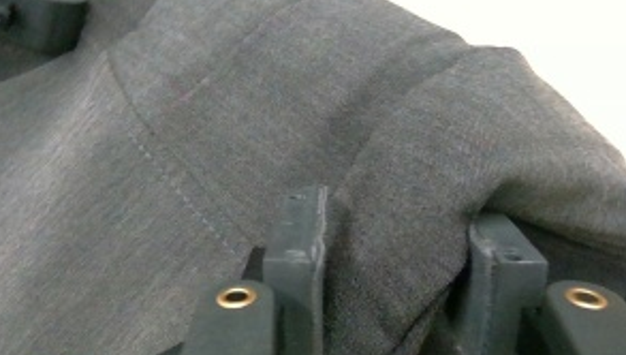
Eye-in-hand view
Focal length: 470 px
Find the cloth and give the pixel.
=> [210, 97]
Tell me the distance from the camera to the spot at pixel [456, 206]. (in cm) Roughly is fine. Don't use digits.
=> eight centimetres
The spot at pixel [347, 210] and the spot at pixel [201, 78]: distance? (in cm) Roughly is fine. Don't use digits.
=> seven centimetres
